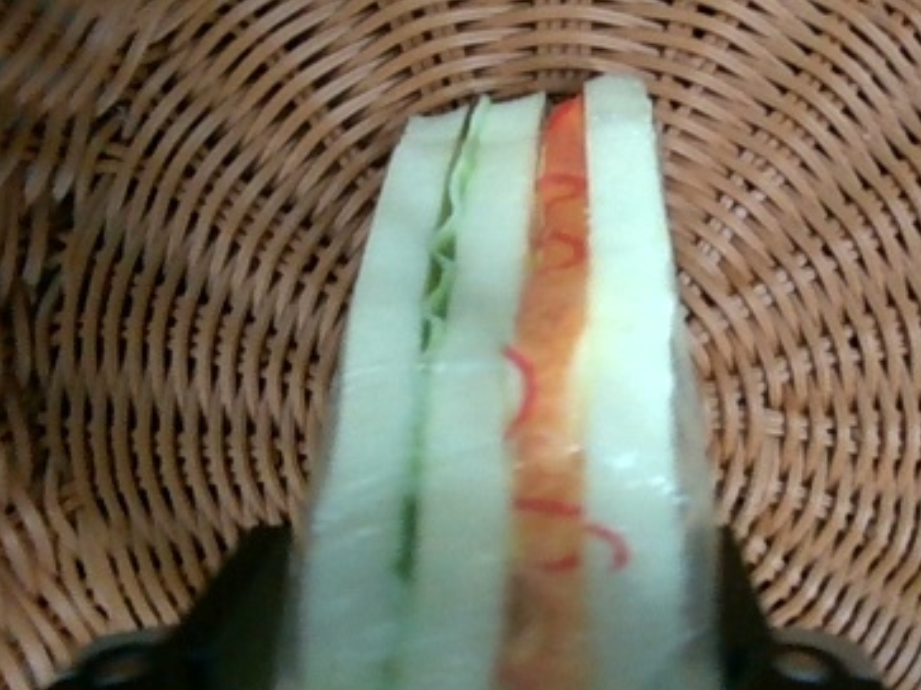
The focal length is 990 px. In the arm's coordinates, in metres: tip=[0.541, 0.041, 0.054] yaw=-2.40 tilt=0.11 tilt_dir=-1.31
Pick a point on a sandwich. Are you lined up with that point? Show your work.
Sandwich: at (501, 465)
Going straight down, the gripper lands at: (496, 563)
Error right in the image ≈ 0.001 m
Error up in the image ≈ 0.023 m
Image right, in the arm's axes = (cos(yaw), sin(yaw)) = (cos(-2.40), sin(-2.40)) = (-0.737, -0.675)
Image up, in the arm's axes = (-sin(yaw), cos(yaw)) = (0.675, -0.737)
Move = error right × image right + error up × image up = 0.001 × (-0.737, -0.675) + 0.023 × (0.675, -0.737) = (0.015, -0.018) m
Target = tip + move = (0.541, 0.041) + (0.015, -0.018) = (0.556, 0.023) m
Distance to move = √(0.015² + (-0.018)²) = 0.023 m
Lined up (within 0.02 m)? 0.023 ≥ 0.02, so no
